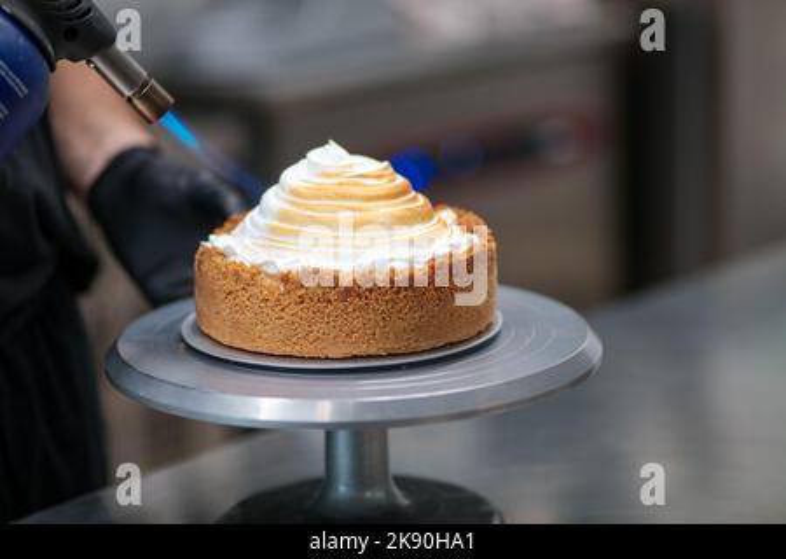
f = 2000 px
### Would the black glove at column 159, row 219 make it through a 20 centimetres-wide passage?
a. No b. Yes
b

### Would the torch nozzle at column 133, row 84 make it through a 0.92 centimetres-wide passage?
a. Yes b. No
b

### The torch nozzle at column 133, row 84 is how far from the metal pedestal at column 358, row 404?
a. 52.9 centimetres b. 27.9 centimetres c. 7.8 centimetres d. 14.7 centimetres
b

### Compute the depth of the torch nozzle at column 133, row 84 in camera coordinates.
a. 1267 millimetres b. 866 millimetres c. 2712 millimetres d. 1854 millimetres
a

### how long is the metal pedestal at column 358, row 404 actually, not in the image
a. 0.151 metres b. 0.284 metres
b

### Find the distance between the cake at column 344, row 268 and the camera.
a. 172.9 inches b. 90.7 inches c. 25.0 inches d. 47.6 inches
d

